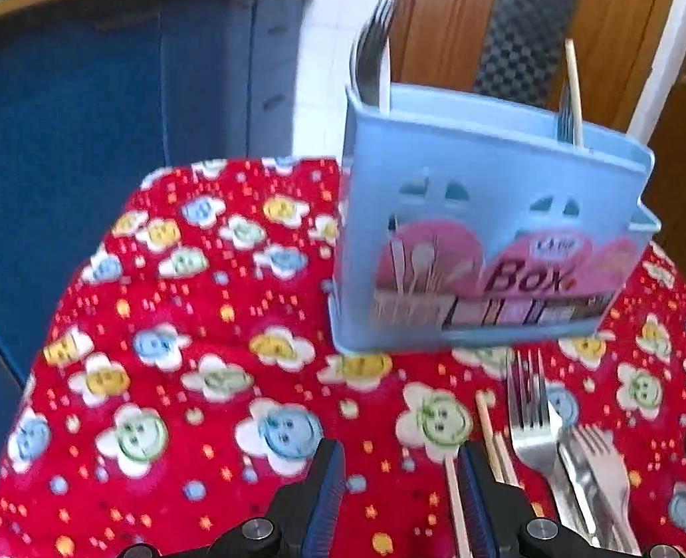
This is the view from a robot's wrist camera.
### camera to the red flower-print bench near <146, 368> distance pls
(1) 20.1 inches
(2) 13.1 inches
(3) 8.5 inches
3

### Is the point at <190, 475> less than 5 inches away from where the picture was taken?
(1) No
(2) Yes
1

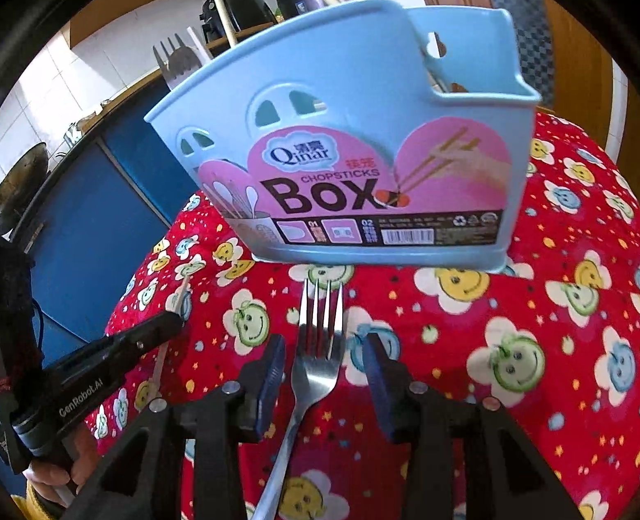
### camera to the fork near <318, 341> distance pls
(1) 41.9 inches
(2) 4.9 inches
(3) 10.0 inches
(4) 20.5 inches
2

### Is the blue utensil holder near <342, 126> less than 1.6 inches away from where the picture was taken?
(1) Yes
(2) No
2

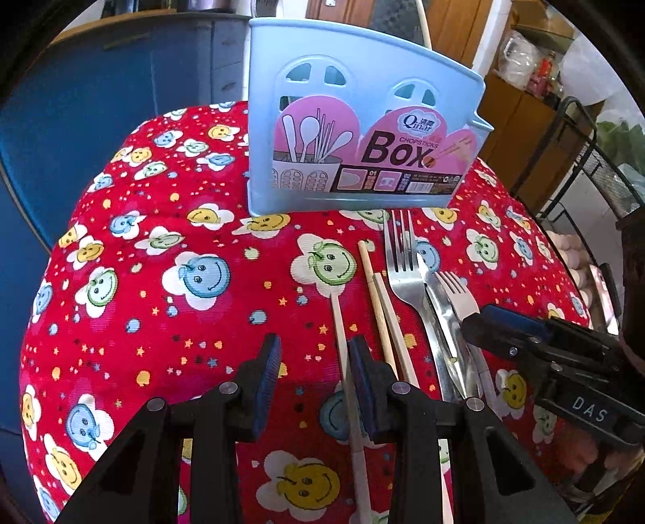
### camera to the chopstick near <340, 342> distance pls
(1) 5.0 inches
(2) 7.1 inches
1

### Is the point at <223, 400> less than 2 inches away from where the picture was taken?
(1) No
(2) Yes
1

